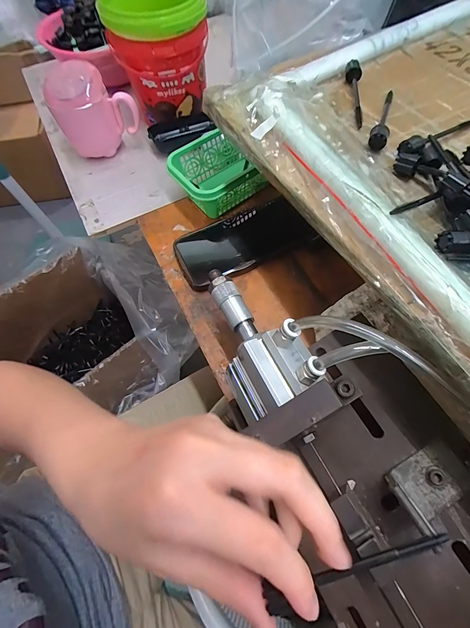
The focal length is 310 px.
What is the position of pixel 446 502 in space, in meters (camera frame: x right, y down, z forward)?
(0.144, 0.127, 0.208)

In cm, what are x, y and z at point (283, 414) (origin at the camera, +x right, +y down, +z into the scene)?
(3.2, 6.3, 19.9)

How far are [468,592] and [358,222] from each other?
9.71 inches

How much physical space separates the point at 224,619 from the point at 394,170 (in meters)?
0.521

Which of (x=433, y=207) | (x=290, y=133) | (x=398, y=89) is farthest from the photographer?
(x=398, y=89)

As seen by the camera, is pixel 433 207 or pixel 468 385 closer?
pixel 468 385

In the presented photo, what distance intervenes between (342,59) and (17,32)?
1.392 m

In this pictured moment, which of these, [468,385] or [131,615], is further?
[131,615]

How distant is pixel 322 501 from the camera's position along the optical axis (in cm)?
13.9

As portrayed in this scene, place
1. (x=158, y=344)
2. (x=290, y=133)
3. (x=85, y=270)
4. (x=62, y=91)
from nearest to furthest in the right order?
(x=290, y=133) → (x=62, y=91) → (x=158, y=344) → (x=85, y=270)

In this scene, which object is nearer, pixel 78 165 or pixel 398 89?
pixel 398 89

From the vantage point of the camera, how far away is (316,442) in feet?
0.822

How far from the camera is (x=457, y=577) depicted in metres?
0.201

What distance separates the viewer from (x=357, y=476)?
23.5cm

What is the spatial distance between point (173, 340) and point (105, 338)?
32.8cm

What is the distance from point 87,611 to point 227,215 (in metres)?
0.421

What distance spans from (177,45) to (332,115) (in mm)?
255

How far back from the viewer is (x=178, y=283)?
36.8 cm

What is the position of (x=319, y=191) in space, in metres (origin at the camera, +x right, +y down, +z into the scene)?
(0.065, -0.093, 0.225)

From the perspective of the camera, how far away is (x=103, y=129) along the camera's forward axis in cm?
43.4

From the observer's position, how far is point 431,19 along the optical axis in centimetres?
31.0

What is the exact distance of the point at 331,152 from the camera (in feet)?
0.768

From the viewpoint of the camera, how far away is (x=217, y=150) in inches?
16.28
